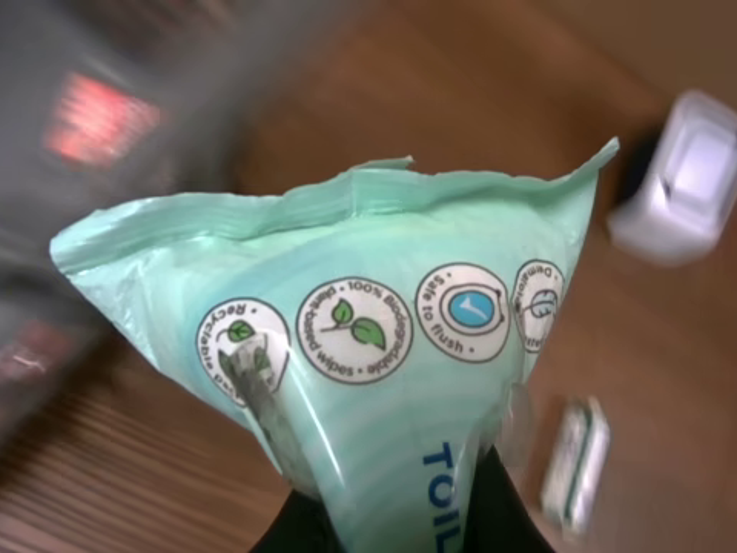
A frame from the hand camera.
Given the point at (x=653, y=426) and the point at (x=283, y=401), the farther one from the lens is the point at (x=653, y=426).
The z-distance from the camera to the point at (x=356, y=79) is 0.44 metres.
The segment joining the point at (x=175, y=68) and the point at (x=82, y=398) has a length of 0.25 metres.
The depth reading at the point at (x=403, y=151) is 0.44 metres.
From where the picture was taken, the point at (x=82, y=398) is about 0.34 metres away.
